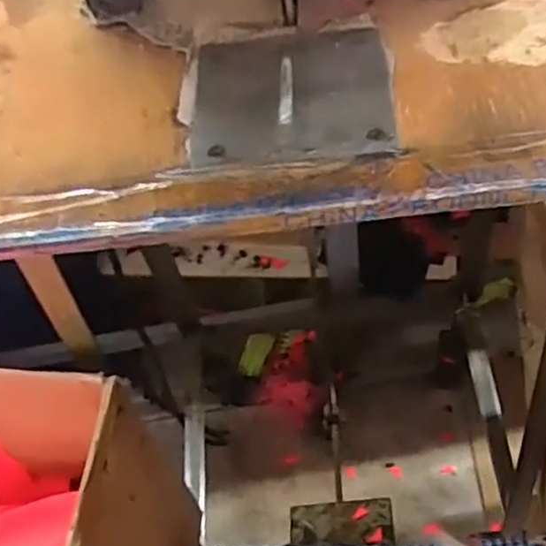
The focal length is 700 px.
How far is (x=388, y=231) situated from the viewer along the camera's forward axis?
1043mm

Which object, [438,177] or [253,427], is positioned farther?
[253,427]

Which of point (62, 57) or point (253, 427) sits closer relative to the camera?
point (62, 57)

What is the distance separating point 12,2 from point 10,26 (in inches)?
1.33

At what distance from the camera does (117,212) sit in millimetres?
426

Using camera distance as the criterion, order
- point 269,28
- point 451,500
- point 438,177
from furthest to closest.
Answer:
1. point 451,500
2. point 269,28
3. point 438,177

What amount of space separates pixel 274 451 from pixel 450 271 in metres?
0.411

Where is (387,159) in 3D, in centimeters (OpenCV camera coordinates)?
(6.9, -6.6, 42.2)

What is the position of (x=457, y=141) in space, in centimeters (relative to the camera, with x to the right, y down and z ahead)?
(11.1, -7.7, 42.4)

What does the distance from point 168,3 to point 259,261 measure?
628 millimetres

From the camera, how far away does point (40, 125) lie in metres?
0.494

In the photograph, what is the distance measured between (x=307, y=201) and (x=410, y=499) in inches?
28.24

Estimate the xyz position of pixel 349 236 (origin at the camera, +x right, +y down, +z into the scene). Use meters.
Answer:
(0.114, -0.051, 1.035)

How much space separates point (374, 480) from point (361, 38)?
0.771 m

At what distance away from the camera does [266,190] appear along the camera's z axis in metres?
0.420

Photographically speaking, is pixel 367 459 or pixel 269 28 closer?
pixel 269 28

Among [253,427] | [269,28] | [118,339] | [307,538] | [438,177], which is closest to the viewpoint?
[438,177]

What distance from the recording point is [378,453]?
1109 mm

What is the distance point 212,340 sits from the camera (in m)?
1.154

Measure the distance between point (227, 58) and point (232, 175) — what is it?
12.3 cm

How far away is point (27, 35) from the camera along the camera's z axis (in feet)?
1.879

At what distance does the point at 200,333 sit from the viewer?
1.103 m

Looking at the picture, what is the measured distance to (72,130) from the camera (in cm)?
48.7
